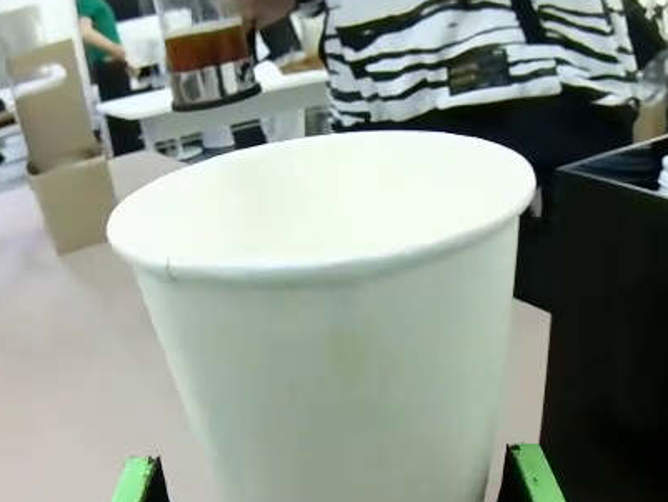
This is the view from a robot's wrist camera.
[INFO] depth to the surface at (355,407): 9.9 centimeters.
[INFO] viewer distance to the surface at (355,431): 10.2 centimeters.
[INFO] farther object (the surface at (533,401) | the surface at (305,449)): The surface at (533,401).
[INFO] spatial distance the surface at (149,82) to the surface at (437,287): 511.4 centimeters.
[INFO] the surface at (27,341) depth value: 42.9 centimeters.
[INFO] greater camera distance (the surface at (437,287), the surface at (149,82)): The surface at (149,82).
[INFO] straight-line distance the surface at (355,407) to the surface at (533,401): 23.1 centimeters.
